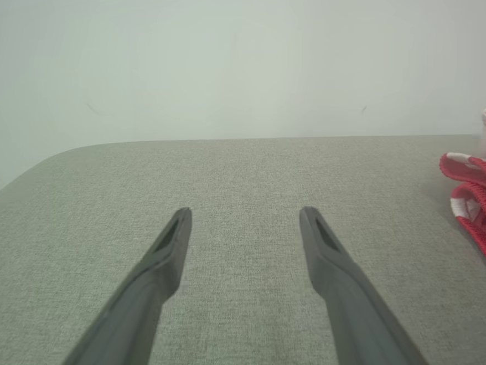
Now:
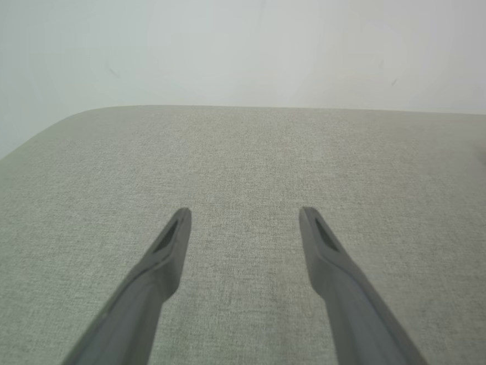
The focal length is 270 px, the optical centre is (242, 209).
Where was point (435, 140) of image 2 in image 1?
[402, 167]
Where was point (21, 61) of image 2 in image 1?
[2, 102]
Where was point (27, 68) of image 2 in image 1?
[8, 110]
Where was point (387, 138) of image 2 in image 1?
[357, 168]
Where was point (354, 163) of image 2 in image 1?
[325, 195]
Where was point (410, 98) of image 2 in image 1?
[381, 121]
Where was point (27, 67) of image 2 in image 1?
[9, 108]
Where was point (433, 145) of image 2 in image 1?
[400, 172]
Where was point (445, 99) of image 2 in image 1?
[414, 121]
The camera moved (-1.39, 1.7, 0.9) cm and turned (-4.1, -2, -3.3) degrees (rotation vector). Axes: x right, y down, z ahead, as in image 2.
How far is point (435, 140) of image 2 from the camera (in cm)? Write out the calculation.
Match in image 1: (402, 167)
Lens distortion: small
With the camera's turn undone = (402, 167) rotated by (4.1, 2, 3.3) degrees = (420, 156)
Disparity in y = 156 - 140 = 16 px
Pixels from centre = 156 - 209 = -53 px
Depth = (focal length * move down - pixels from centre * move ahead) / disparity = (270 * 1.7 - (-53) * 0.9) / 16 = (459 - (-47.7)) / 16 = 506.7 / 16 = 31.7 cm
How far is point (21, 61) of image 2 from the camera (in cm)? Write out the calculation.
Match in image 1: (2, 102)
Lens distortion: too large to triangulate
Depth by eye ≈ 57.0 cm
